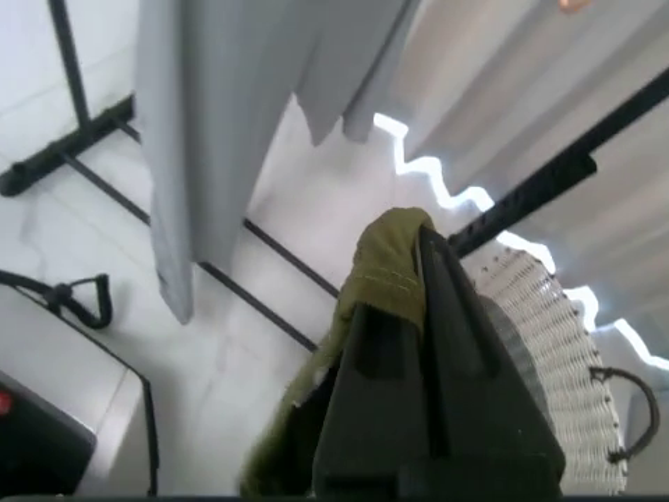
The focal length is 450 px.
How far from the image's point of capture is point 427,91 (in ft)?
4.031

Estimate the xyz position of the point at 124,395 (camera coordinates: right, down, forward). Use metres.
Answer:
(-0.292, 0.202, 0.652)

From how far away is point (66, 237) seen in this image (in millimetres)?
955

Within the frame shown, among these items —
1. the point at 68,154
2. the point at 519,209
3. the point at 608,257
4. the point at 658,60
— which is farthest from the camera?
the point at 608,257

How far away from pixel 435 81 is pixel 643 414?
113.2 cm

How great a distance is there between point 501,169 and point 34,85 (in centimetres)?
116.1

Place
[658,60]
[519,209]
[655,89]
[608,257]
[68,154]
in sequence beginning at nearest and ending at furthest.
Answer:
[655,89] < [519,209] < [658,60] < [68,154] < [608,257]

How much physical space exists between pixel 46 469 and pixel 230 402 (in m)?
0.375

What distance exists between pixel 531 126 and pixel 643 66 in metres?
0.266

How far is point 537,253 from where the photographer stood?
1348mm

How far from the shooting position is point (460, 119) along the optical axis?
3.893ft

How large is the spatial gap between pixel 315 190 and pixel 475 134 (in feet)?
1.502

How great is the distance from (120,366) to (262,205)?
1.823ft

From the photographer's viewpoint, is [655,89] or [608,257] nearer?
[655,89]

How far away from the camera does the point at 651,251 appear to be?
1103mm

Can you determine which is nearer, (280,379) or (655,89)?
(655,89)

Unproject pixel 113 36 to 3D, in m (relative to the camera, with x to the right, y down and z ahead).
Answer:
(-0.554, -0.540, 1.172)

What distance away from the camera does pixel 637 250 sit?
3.664ft

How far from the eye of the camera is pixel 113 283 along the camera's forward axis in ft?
3.120

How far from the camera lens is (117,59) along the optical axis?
1151 mm

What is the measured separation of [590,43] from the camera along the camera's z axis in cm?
89.2

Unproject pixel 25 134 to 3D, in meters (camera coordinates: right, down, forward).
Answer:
(-0.657, -0.249, 1.008)

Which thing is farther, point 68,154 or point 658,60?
point 68,154
